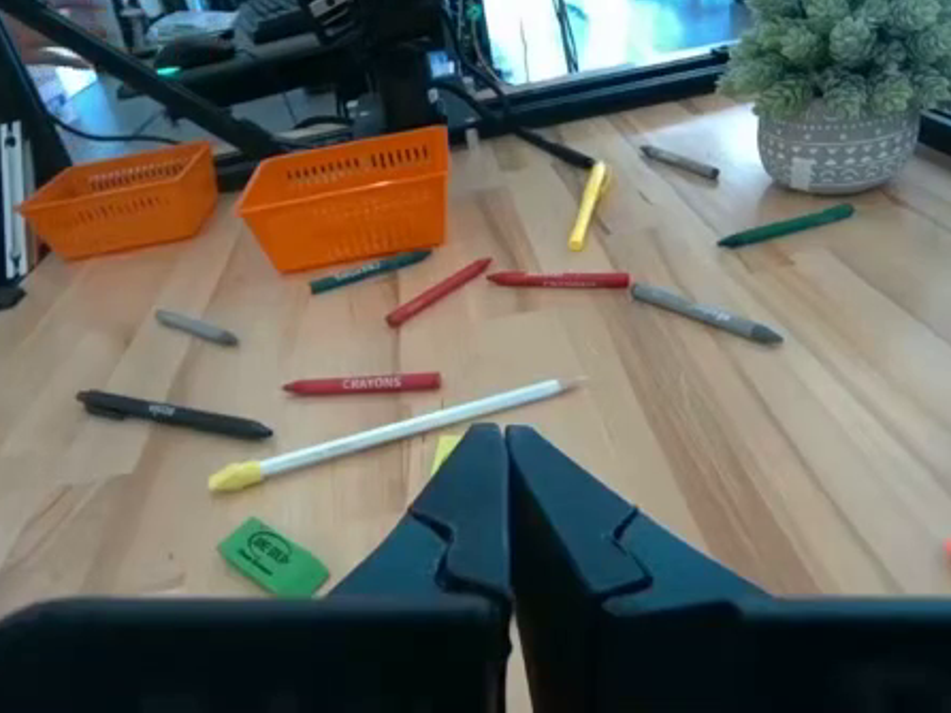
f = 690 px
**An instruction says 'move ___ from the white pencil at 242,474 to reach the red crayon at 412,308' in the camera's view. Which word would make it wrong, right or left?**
left

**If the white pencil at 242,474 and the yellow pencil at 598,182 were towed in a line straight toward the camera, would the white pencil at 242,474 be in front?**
yes

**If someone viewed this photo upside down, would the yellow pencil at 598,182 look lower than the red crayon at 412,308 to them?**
yes

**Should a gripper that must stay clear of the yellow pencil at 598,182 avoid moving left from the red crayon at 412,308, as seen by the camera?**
no

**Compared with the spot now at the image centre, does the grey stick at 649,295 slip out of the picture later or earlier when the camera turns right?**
later

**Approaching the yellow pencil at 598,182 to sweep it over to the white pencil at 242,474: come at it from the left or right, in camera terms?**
right

